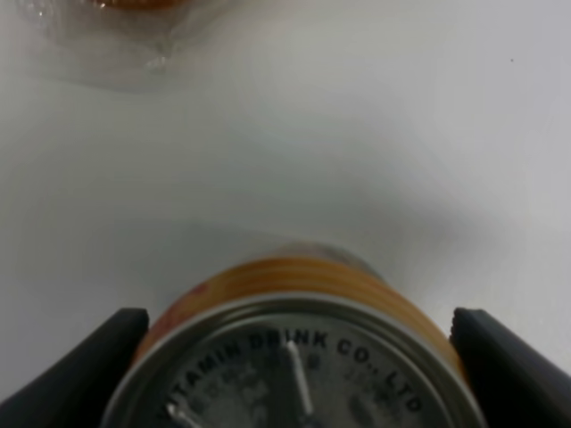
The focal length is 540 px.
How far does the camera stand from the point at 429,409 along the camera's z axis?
7.8 centimetres

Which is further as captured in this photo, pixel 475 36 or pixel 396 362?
pixel 475 36

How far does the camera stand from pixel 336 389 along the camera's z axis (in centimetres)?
7.9

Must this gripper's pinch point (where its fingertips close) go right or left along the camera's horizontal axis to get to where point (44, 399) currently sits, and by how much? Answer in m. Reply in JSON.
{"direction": "left", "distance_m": 0.039}

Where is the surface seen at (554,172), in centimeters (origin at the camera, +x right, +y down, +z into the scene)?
(8.0, -1.3, 16.5)

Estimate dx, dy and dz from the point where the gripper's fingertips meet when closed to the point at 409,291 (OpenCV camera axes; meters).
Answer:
(0.035, -0.006, 0.046)

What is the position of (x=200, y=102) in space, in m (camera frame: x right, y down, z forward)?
(-0.027, -0.035, 0.167)

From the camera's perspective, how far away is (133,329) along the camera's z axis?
106 millimetres

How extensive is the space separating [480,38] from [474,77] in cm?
1.2

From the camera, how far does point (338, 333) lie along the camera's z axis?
7.7cm

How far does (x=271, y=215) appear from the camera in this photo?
0.548 feet

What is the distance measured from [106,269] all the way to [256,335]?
0.104 meters

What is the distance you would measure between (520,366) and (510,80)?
0.335 ft

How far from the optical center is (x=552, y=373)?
9.1 cm

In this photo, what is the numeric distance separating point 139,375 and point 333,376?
28 mm

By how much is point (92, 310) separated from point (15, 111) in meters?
0.066

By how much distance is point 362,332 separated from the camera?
76mm

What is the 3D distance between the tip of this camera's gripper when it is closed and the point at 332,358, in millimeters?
44

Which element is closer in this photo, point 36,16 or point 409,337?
point 409,337

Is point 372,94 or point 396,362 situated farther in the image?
point 372,94

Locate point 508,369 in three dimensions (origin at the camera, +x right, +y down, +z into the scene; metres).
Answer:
(0.038, 0.026, 0.093)

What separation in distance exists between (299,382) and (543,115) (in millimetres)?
127

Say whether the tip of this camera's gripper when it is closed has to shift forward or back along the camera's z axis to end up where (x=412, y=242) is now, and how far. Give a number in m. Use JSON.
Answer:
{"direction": "forward", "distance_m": 0.046}

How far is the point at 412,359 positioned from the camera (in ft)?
0.252

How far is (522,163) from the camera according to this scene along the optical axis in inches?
6.52
